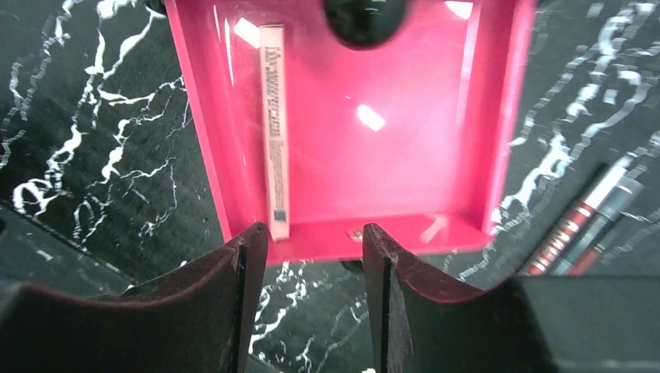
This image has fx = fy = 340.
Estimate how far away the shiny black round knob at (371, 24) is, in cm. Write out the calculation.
True size ~ 2.4 cm
Edges: (329, 24), (401, 24)
Size in pixels = 401 - 329 = 72 px
Depth = focal length * true size / size in pixels = 340 * 2.4 / 72 = 11.3 cm
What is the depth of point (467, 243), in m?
0.210
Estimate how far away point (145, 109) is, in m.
0.264
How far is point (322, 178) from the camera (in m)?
0.228
